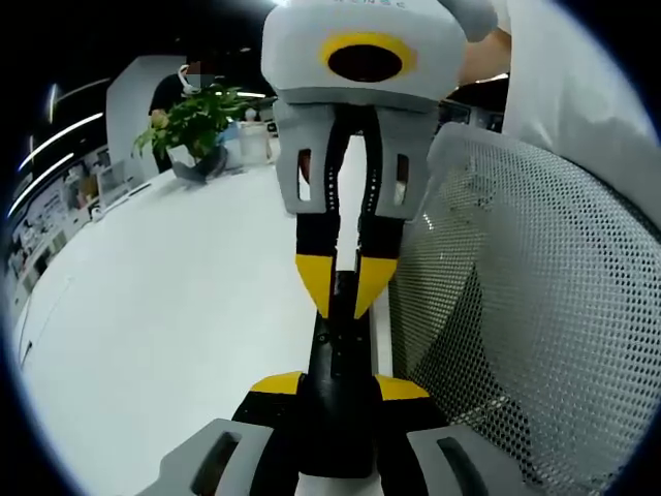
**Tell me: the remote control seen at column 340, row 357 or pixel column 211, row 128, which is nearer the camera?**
the remote control seen at column 340, row 357

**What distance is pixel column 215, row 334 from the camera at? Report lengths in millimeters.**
145 millimeters

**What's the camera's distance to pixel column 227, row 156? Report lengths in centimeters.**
51.3 centimeters

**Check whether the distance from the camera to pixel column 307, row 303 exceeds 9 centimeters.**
yes

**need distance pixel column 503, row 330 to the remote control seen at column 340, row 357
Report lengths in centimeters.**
11.5 centimeters

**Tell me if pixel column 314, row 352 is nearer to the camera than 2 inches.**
no

